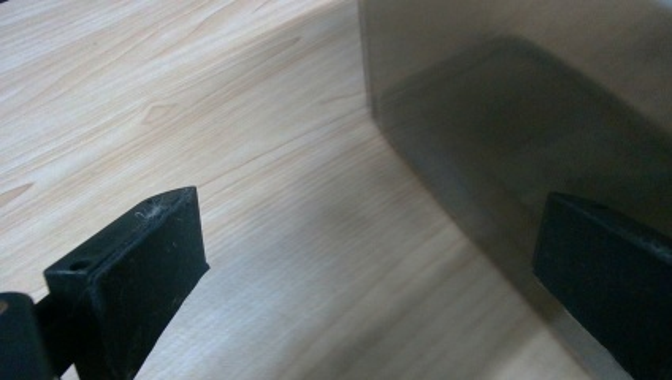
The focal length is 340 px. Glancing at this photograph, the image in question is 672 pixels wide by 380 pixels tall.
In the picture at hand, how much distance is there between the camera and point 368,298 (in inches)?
5.70

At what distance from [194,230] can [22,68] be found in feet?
0.809

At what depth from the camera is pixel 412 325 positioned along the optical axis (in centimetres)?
13.8

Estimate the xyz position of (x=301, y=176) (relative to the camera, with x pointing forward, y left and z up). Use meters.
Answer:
(0.176, 0.017, 0.007)

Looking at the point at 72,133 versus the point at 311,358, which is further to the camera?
the point at 72,133

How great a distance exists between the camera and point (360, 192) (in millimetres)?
170

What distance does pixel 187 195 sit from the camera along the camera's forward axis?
0.266 feet

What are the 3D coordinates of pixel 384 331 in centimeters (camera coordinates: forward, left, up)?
(13.8, -2.0, -5.7)

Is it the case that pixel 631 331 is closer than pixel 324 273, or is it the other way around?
pixel 631 331

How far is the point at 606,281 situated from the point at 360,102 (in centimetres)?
15.3

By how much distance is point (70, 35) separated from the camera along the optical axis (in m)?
0.246

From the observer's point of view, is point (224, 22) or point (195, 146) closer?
point (195, 146)

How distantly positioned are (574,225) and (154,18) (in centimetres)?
28.9

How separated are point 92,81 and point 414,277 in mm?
231

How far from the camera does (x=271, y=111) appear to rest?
19.9 centimetres

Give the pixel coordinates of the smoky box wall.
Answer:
[507, 119]

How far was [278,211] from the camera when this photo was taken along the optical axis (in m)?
0.167

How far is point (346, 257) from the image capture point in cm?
15.4
